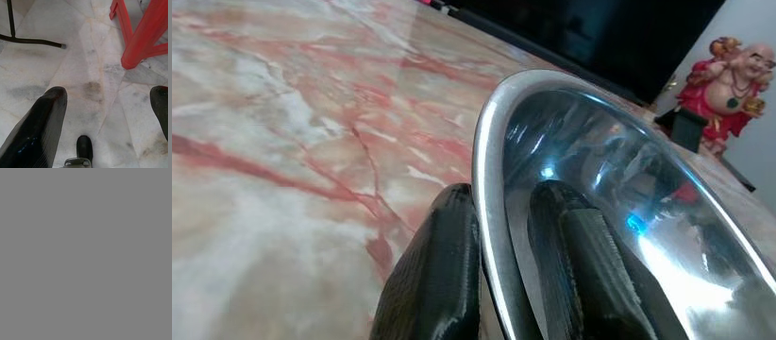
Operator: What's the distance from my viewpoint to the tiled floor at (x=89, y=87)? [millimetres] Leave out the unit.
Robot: 702
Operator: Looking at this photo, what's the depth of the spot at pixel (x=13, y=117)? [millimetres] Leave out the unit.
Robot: 703
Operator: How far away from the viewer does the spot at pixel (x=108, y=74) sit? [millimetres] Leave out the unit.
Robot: 707
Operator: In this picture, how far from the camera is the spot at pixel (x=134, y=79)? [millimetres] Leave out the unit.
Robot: 692
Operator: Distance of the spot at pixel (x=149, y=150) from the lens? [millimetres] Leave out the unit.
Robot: 625
